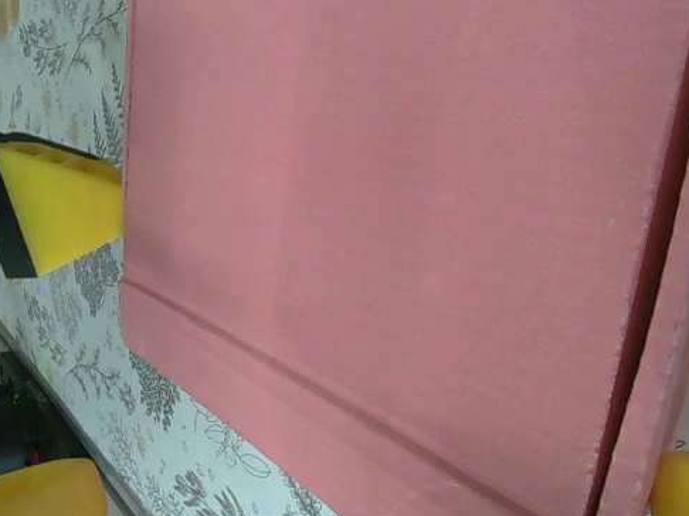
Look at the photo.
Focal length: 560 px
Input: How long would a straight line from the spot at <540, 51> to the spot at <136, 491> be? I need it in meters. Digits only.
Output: 0.313
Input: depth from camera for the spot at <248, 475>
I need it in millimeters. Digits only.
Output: 221
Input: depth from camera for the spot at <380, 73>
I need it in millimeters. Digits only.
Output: 118
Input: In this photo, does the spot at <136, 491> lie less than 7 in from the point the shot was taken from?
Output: No
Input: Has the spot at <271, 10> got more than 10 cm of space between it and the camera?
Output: Yes
